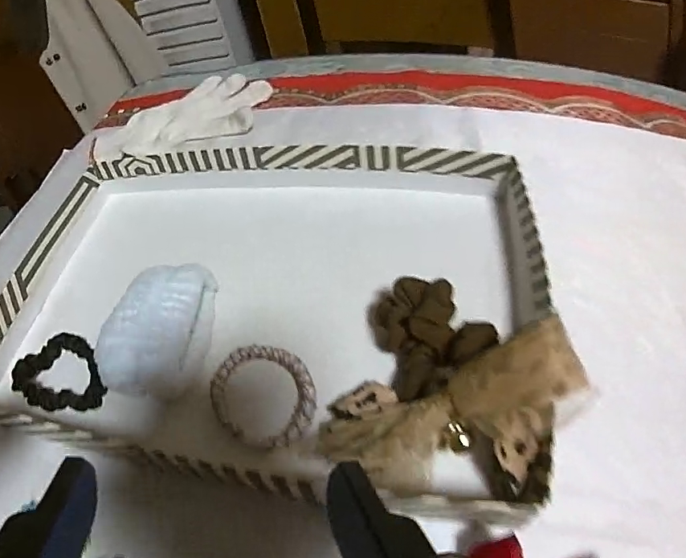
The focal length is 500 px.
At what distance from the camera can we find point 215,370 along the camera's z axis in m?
0.259

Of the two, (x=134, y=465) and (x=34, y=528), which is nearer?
(x=34, y=528)

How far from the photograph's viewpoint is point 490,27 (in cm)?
82.4

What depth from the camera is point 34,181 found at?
1.002 meters

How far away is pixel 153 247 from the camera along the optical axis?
13.21 inches

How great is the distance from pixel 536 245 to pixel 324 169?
0.517 feet

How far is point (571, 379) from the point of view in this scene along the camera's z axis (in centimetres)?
18.3

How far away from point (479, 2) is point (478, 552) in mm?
899

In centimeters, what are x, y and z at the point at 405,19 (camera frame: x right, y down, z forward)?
(14.8, -49.3, 85.4)

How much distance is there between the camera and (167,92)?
52.5cm

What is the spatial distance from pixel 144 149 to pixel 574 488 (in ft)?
1.401

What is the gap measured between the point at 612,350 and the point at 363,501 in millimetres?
222

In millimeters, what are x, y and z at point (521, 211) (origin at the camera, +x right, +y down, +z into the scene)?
(113, -44, 292)

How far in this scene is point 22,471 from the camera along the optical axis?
222 mm

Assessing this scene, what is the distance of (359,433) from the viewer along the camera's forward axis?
20.6cm

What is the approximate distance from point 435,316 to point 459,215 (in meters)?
0.120

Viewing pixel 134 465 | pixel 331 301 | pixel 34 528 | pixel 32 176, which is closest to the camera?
pixel 34 528

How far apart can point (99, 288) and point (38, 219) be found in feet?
0.471

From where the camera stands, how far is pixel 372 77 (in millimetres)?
487

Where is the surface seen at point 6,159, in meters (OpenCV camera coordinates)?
(-0.760, -0.310, 0.934)

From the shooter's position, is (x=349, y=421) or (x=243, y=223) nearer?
(x=349, y=421)

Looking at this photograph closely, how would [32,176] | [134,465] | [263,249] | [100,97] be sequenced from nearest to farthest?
[134,465]
[263,249]
[100,97]
[32,176]

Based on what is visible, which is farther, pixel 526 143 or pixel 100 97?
pixel 100 97
